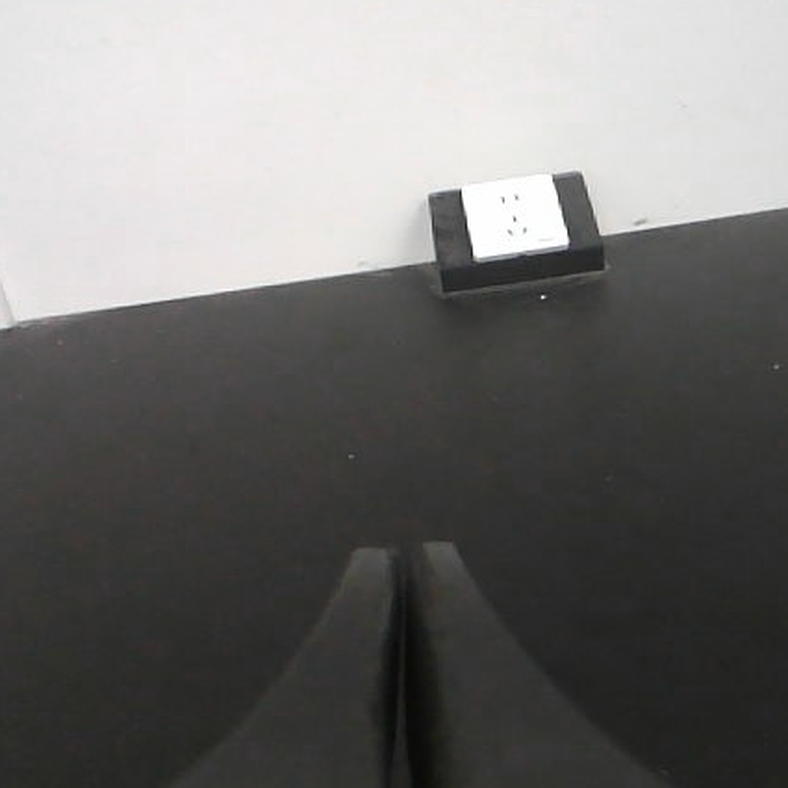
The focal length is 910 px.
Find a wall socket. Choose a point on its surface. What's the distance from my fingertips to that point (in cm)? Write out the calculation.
Where the fingertips would meet: pixel (403, 604), depth ≈ 12.0 cm
Wall socket: pixel (516, 214), depth ≈ 82.8 cm
Ahead = object depth − fingertip depth = 82.8 − 12.0 = 70.8 cm
Right of the fingertips ≈ 10.4 cm
Down from the fingertips ≈ -17.7 cm
Distance = √(ahead² + right² + down²) = √(70.8² + 10.4² + (-17.7)²) = 73.7 cm
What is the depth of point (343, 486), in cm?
56.4
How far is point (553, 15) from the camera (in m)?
0.803
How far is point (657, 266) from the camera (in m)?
0.806
